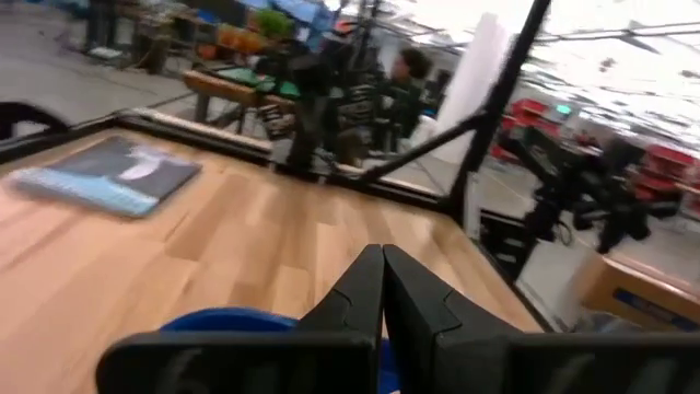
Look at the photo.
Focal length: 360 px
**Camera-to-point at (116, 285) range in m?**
About 0.32 meters.

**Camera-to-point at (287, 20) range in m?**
About 2.36 meters.

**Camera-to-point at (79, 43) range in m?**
About 5.07 meters.

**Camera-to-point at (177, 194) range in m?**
About 0.52 meters.

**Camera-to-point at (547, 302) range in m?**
About 2.69 meters.

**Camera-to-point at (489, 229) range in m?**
About 0.84 meters.

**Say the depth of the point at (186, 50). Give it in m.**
About 5.25 meters.

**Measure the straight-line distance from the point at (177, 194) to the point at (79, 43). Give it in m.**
About 6.28 meters.

